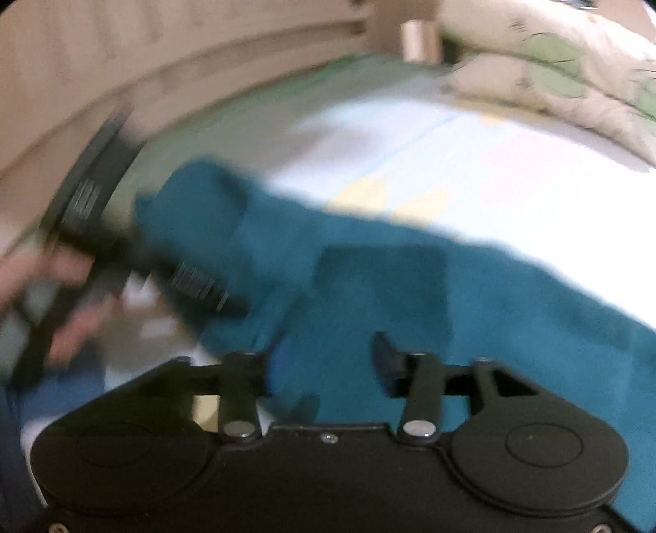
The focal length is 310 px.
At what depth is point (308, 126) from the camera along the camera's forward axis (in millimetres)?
560

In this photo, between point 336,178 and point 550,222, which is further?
point 336,178

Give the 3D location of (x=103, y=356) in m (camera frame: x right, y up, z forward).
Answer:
(-0.256, -0.090, 0.262)

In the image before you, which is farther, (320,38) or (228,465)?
(320,38)

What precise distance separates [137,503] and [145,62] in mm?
824

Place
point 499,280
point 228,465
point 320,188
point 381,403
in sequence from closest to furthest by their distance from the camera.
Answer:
point 228,465, point 381,403, point 499,280, point 320,188

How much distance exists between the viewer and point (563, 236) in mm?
263

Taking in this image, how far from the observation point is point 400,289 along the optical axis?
250 millimetres

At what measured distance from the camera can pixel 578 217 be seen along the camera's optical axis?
278mm

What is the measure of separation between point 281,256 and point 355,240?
7.2 cm

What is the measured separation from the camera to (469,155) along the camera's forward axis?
0.398 m

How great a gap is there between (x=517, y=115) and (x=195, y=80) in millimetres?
771

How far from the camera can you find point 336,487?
4.3cm

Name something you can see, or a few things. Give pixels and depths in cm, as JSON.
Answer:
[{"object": "pants", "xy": [370, 287], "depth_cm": 25.6}]

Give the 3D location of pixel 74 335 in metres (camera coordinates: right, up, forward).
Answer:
(-0.188, -0.043, 0.161)

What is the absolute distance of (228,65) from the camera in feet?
2.166

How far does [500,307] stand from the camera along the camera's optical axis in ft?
0.728

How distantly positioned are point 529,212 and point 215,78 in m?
0.791
